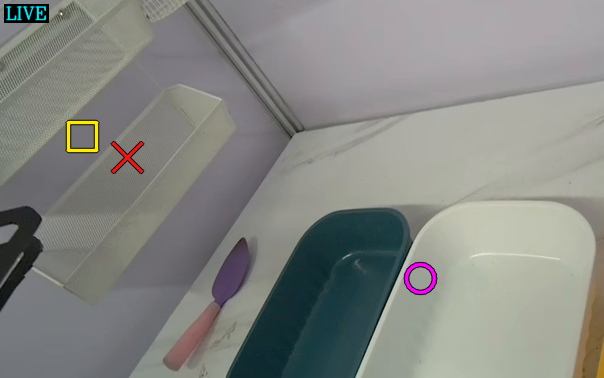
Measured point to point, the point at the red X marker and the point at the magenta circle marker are 534 mm apart.
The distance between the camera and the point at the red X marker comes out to 741 mm.
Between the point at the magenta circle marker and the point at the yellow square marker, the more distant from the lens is the point at the yellow square marker.
